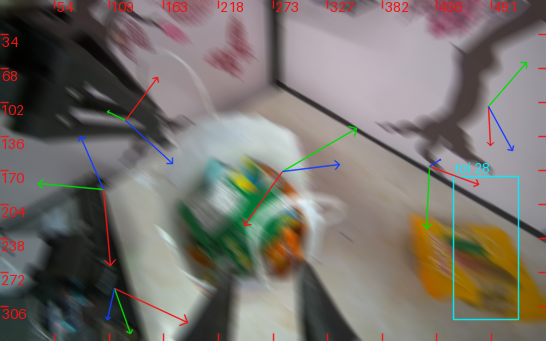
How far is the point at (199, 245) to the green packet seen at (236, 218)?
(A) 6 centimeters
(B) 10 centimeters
A
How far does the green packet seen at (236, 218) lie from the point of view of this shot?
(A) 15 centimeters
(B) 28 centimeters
B
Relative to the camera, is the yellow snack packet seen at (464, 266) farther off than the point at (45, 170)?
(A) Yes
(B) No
B
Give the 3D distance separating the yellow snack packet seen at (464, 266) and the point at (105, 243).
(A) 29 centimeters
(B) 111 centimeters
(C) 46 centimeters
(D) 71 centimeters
D
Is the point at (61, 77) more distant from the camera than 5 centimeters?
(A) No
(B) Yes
B
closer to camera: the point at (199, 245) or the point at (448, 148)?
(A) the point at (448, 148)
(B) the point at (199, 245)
B
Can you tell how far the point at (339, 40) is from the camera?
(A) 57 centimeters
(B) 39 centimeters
A
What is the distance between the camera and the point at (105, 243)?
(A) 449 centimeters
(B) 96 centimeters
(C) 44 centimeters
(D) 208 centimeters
C
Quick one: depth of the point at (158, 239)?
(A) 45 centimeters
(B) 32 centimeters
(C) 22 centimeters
A
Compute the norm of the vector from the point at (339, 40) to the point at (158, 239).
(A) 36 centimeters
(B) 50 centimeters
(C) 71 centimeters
C
